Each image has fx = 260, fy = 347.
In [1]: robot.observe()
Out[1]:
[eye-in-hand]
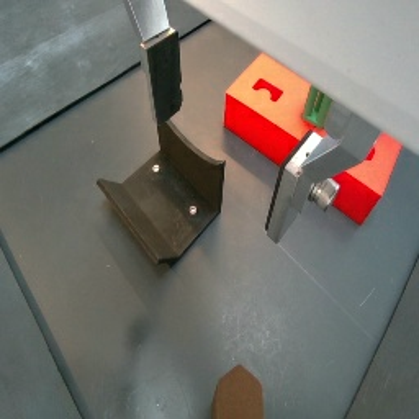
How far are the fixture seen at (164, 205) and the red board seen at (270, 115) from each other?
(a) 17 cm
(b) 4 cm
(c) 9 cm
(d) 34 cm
(a)
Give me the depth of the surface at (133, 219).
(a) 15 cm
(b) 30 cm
(b)
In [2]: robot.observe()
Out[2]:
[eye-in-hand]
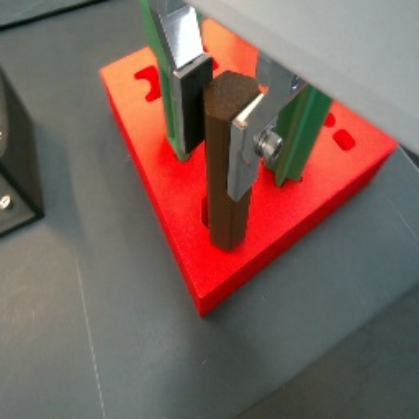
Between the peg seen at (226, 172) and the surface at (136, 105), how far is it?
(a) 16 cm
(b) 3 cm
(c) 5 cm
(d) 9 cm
(a)
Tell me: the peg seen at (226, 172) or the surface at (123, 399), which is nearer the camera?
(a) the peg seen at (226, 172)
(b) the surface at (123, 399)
(a)
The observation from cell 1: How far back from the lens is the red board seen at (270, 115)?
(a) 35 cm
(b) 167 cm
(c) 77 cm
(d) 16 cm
(a)
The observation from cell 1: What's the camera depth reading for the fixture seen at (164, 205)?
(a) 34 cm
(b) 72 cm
(a)
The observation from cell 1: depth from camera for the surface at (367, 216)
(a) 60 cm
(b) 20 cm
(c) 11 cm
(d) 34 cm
(d)
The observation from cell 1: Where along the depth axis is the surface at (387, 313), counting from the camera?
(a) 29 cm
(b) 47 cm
(a)
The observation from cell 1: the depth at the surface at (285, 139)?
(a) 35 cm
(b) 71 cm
(a)
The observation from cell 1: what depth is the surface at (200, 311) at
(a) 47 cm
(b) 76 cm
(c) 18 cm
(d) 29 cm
(d)
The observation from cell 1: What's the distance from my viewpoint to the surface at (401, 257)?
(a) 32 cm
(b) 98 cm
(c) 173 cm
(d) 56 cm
(a)
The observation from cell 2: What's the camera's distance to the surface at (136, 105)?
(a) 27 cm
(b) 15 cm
(a)
